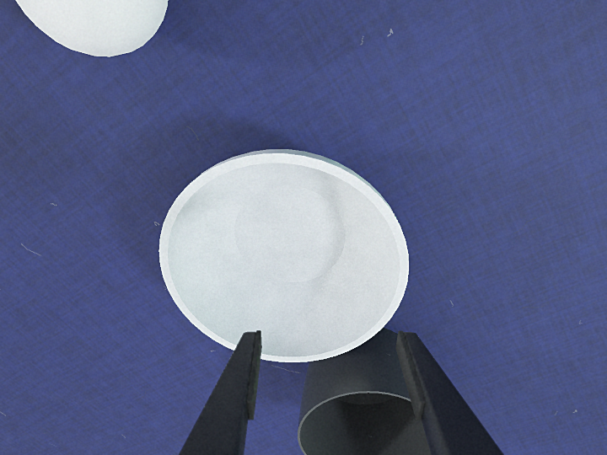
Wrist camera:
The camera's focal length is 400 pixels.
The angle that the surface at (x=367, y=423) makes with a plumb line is 7 degrees.
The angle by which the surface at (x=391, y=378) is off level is 89 degrees.
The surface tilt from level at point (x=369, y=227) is 44 degrees.
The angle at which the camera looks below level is 61 degrees.
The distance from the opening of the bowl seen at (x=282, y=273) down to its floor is 0.036 m.
